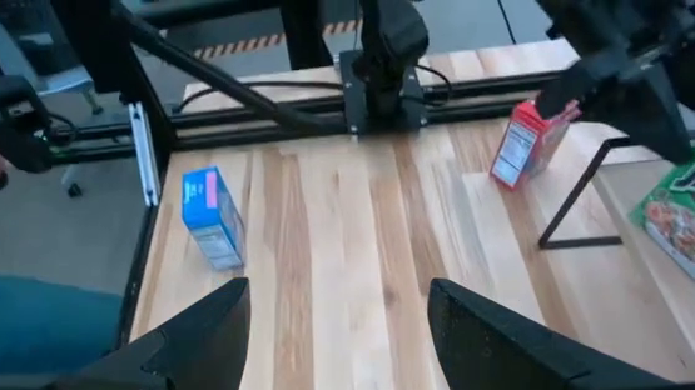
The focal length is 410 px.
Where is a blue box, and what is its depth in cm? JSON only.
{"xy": [212, 218], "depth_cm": 45.6}
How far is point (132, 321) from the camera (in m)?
0.524
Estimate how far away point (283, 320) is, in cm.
50.0
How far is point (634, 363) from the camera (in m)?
0.421
